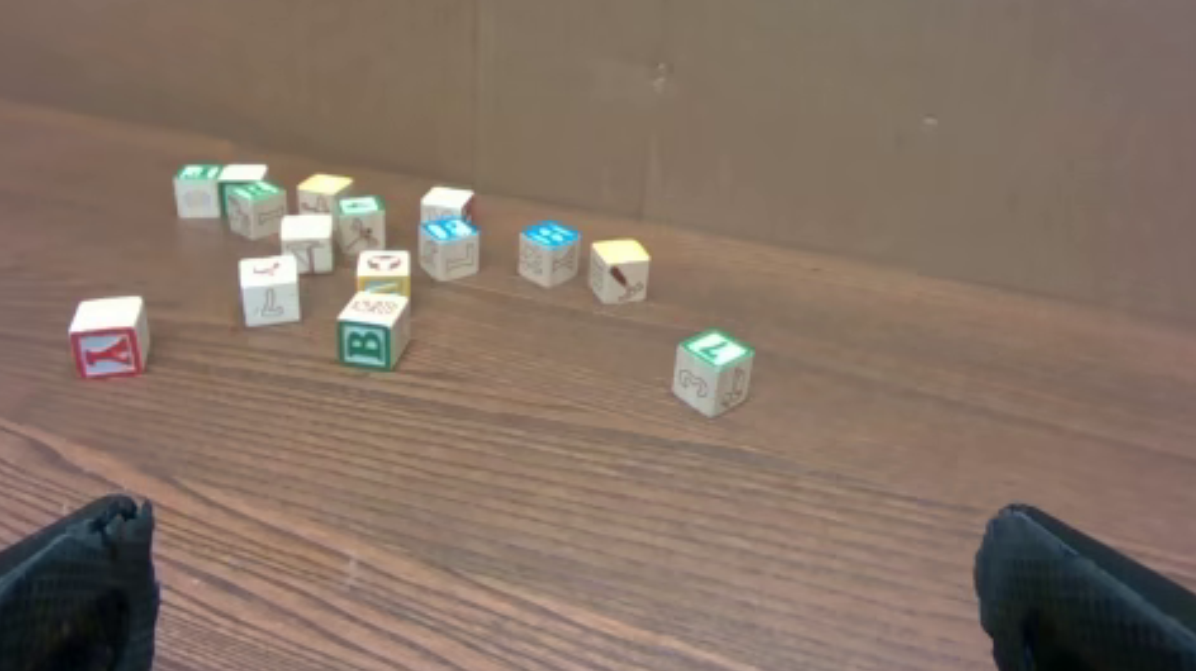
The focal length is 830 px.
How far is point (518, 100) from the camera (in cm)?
65.8
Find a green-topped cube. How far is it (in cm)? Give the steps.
Location: (713, 370)
Opposite edges: (706, 413), (718, 333)
Span in the image = √((718 - 706)² + (413 - 333)²) = 81 px
Real span ≈ 4.2 cm
Depth = focal length × real span / span in the image = 830 × 4.2 / 81 = 43.0 cm
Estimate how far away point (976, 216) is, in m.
0.57
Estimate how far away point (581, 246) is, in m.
0.60
